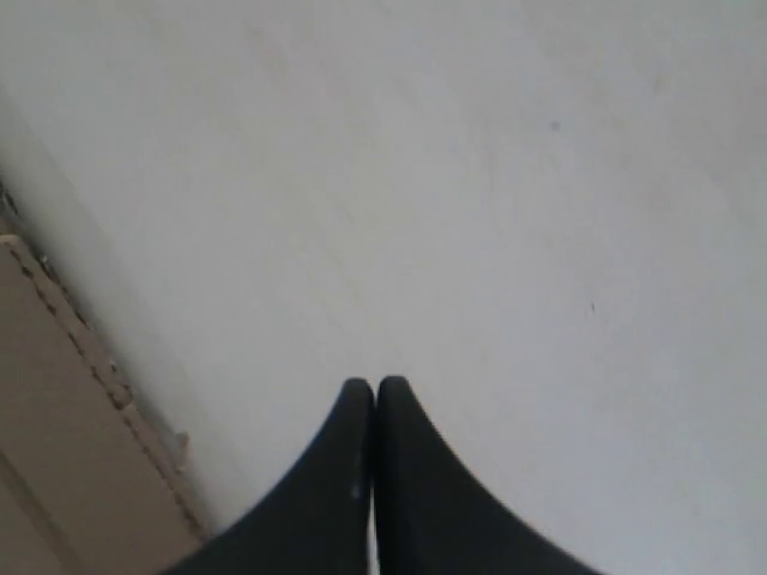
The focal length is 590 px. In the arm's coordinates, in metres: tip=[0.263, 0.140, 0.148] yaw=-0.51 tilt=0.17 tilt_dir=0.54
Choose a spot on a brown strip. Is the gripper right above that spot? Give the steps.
Brown strip: pixel (48, 421)
Spot straight below the gripper: (346, 260)
Gap right in the image ≈ -0.119 m
Gap up in the image ≈ -0.057 m
Image right, in the arm's axes = (cos(yaw), sin(yaw)) = (cos(-0.51), sin(-0.51)) = (0.873, -0.488)
Image up, in the arm's axes = (-sin(yaw), cos(yaw)) = (0.488, 0.873)
Move = gap right × image right + gap up × image up = -0.119 × (0.873, -0.488) + (-0.057) × (0.488, 0.873) = (-0.132, 0.008) m
Target = tip + move = (0.263, 0.140) + (-0.132, 0.008) = (0.131, 0.148) m
Length of the move = √((-0.132)² + 0.008²) = 0.132 m
Lined up (within 0.02 m)? 0.132 ≥ 0.02, so no
